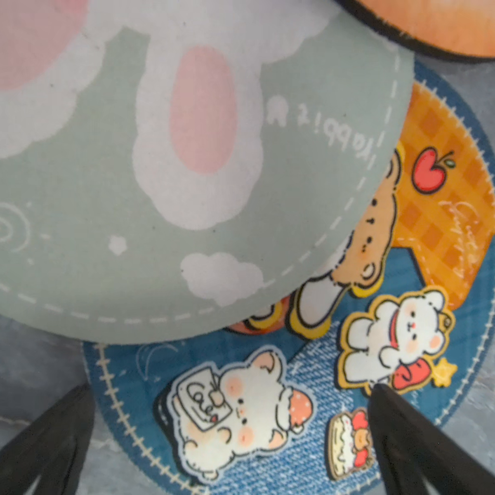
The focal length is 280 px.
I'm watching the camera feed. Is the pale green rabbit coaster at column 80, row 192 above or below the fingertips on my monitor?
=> above
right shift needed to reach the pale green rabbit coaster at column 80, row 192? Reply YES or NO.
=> NO
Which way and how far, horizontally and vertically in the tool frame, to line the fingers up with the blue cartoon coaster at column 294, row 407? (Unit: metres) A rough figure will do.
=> right 0.03 metres, then down 0.02 metres
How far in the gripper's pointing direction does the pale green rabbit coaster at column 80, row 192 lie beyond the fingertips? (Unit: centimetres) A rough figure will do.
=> 2 centimetres
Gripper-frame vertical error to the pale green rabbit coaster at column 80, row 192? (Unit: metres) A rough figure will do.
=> up 0.06 metres
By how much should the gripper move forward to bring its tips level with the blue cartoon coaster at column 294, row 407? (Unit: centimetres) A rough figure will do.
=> 1 centimetre
